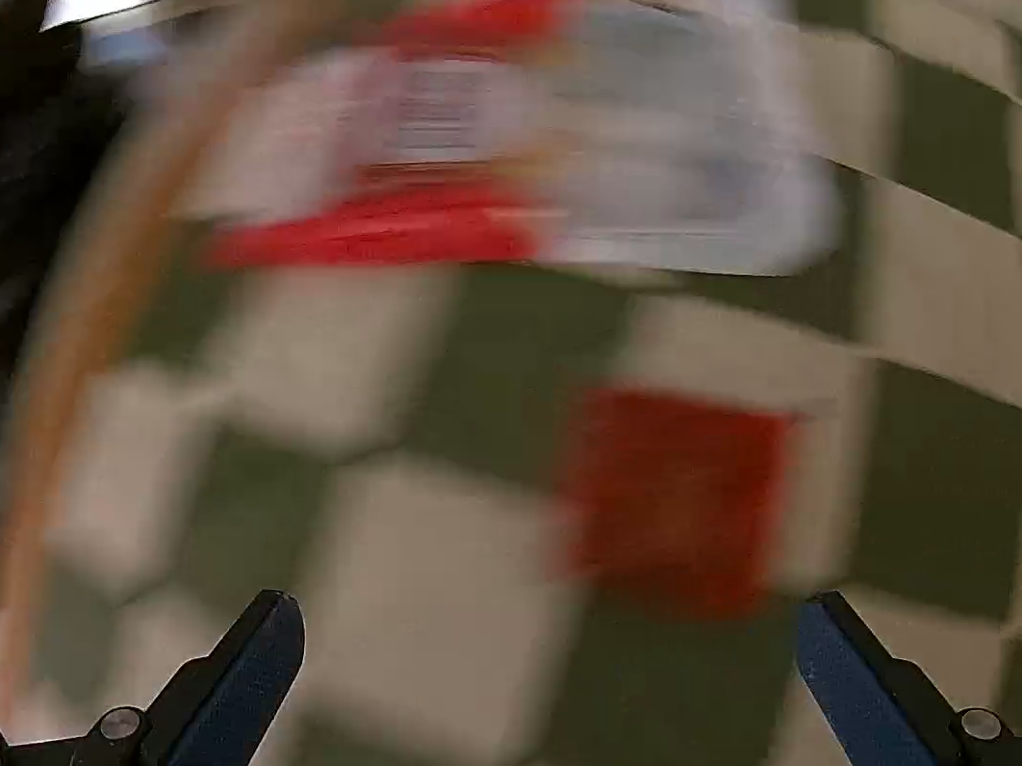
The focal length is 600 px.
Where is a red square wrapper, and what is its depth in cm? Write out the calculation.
Position in the image: (677, 498)
Edge pixels: (564, 471), (782, 522)
Span in pixels = √((782 − 564)² + (522 − 471)²) = 224 px
Real span ≈ 7.3 cm
Depth = focal length × real span ÷ span in pixels = 600 × 7.3 ÷ 224 = 19.6 cm
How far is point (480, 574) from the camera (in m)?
0.19
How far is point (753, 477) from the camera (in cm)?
18.6
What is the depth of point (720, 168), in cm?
20.8
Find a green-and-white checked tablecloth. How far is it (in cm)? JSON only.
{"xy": [407, 572], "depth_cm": 18.8}
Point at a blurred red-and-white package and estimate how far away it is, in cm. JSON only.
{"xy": [542, 142], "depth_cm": 22.1}
